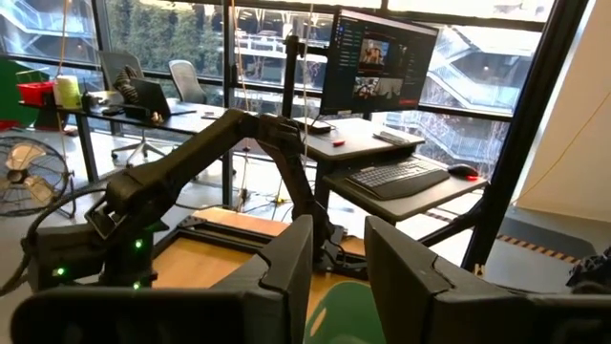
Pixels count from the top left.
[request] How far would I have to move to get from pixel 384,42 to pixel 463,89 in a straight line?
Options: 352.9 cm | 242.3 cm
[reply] 242.3 cm
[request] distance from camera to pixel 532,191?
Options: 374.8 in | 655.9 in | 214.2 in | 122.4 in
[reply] 122.4 in
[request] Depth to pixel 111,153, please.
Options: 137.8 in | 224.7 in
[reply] 137.8 in
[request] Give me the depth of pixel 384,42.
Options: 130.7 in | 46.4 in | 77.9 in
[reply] 46.4 in
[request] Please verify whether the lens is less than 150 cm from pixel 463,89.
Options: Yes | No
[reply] No
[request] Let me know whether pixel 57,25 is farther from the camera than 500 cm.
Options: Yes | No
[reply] No
